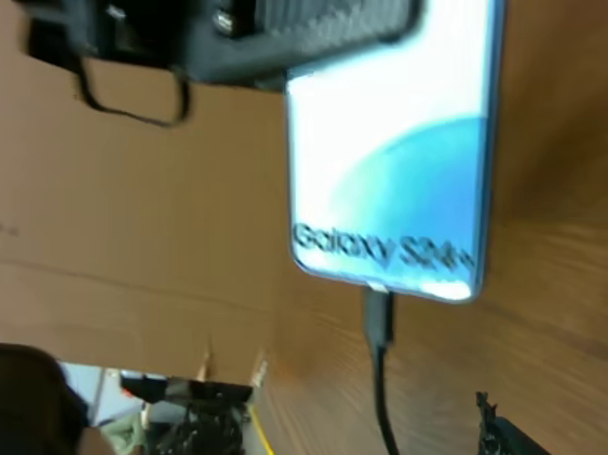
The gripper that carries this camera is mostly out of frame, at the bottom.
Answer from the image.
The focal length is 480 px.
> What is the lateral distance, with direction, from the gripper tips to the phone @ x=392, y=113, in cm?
right: 1.1 cm
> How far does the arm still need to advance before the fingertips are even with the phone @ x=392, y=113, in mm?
about 86 mm
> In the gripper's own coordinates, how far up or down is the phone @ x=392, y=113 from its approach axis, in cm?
up: 5.1 cm
